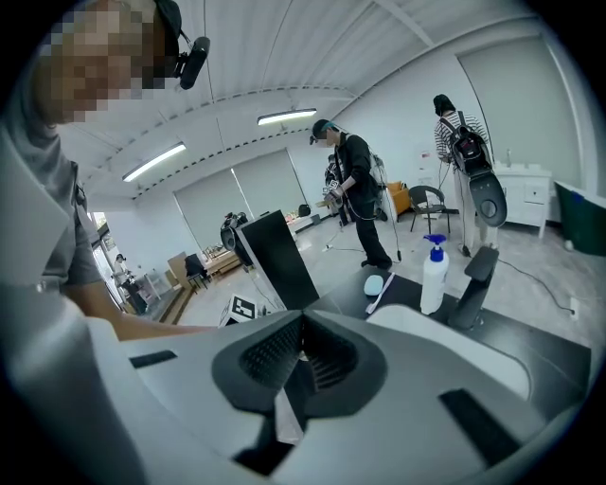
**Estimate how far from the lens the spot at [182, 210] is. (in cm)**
305.8

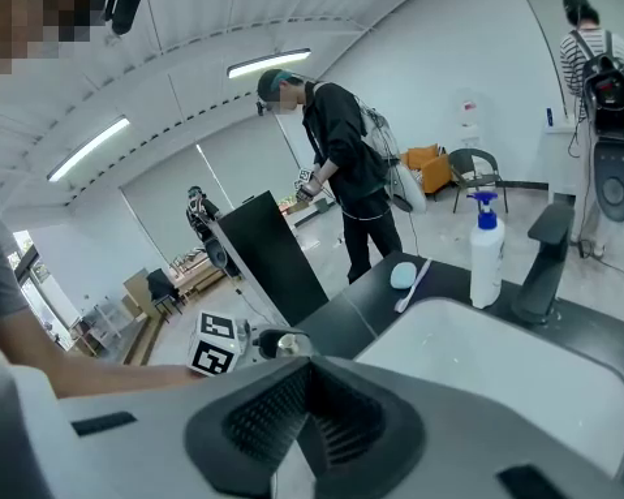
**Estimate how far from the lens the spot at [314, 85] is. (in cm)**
88.9

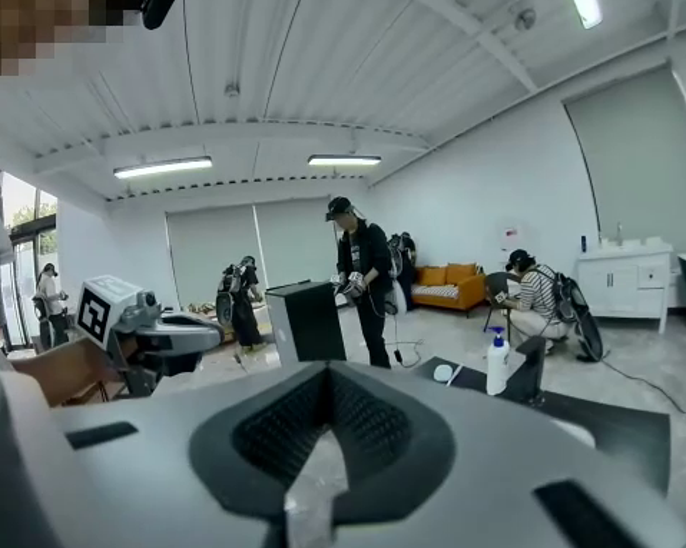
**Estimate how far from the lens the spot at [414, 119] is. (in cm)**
248.8

